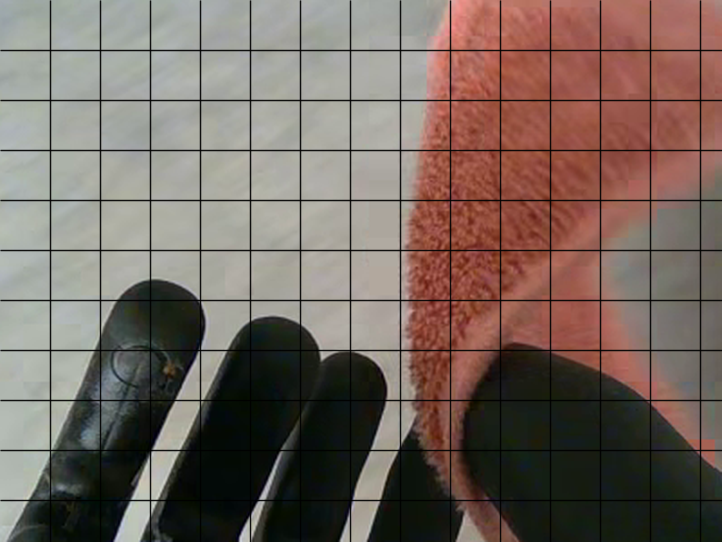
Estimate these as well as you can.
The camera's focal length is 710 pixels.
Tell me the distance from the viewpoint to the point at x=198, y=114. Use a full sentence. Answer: Relative to the camera, the point at x=198, y=114 sits at a depth of 58.1 centimetres.
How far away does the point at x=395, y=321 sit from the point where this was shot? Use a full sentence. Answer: The point at x=395, y=321 lies at roughly 59.0 centimetres from the camera.
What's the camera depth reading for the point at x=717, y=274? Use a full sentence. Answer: The distance from the camera to the point at x=717, y=274 is 58.9 centimetres.
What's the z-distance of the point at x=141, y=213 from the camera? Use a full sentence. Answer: The point at x=141, y=213 is at a depth of 58.4 centimetres.
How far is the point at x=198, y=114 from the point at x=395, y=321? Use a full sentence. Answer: The actual distance between the point at x=198, y=114 and the point at x=395, y=321 is close to 23.2 centimetres.
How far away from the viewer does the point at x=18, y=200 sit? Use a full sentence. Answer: From the lens, the point at x=18, y=200 is about 59.3 centimetres away.
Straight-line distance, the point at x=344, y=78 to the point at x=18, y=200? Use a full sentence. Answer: A straight line from the point at x=344, y=78 to the point at x=18, y=200 would be 28.7 centimetres long.
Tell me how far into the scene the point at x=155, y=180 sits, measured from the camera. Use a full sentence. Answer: The point at x=155, y=180 sits 58.3 centimetres from the camera.
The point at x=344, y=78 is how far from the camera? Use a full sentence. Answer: The camera is separated from the point at x=344, y=78 by 58.1 centimetres.
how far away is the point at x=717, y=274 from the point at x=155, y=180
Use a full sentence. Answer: The estimated distance from the point at x=717, y=274 to the point at x=155, y=180 is 47.3 centimetres.
